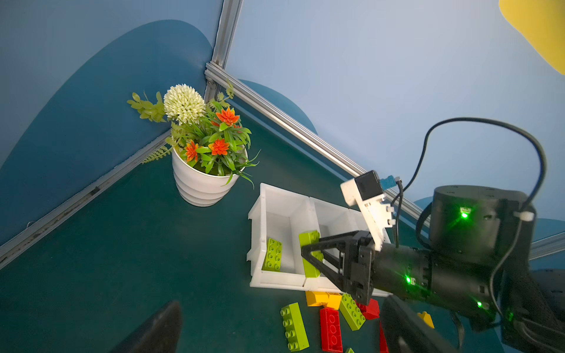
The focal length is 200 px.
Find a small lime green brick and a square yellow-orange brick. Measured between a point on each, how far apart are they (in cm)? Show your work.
Small lime green brick: pixel (293, 324), depth: about 33.2 cm
Square yellow-orange brick: pixel (316, 298), depth: about 37.6 cm
Offset across the image: about 5.2 cm
Depth offset = 37.6 - 33.2 = 4.4 cm
Distance = sqrt(offset across the image^2 + depth offset^2) = sqrt(5.2^2 + 4.4^2) = 6.8 cm
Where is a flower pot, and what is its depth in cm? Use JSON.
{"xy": [203, 189], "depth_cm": 34.3}
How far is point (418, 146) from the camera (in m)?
0.594
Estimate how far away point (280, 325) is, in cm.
34.6
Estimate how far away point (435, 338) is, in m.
0.068
